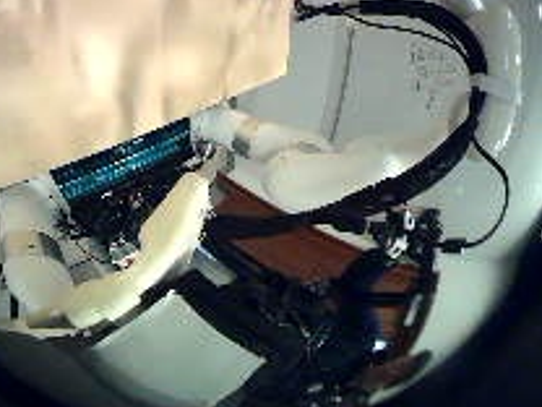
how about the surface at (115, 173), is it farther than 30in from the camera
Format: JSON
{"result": false}
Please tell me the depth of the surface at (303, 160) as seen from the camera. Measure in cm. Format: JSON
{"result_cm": 31.5}
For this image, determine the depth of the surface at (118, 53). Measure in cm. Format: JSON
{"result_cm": 16.4}
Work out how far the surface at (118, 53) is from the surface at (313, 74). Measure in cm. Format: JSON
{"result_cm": 109.2}
